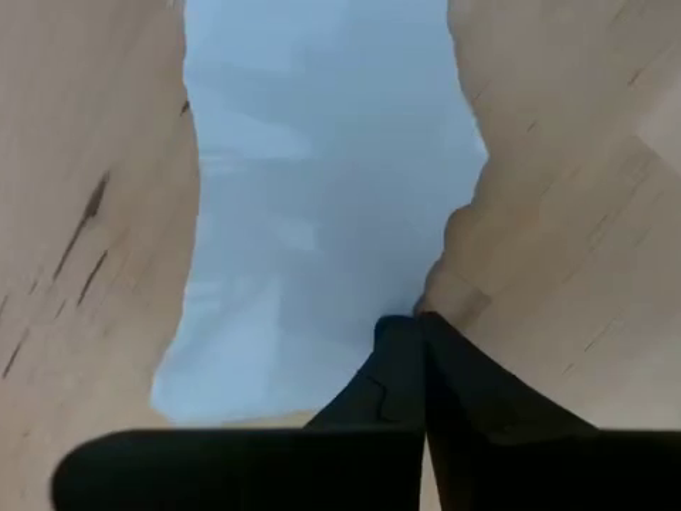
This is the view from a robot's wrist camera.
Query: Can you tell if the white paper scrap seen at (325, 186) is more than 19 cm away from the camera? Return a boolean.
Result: false
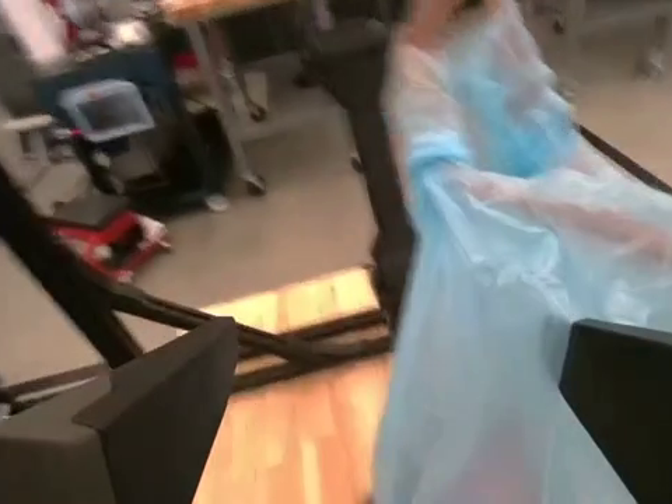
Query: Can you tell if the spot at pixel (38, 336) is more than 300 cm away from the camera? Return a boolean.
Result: false
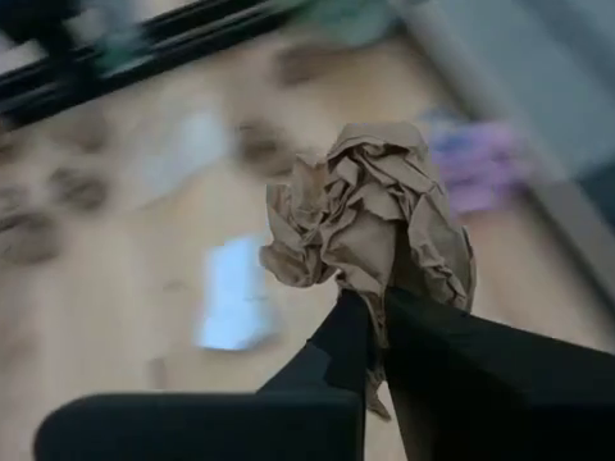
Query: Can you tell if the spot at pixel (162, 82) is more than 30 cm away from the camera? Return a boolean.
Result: true
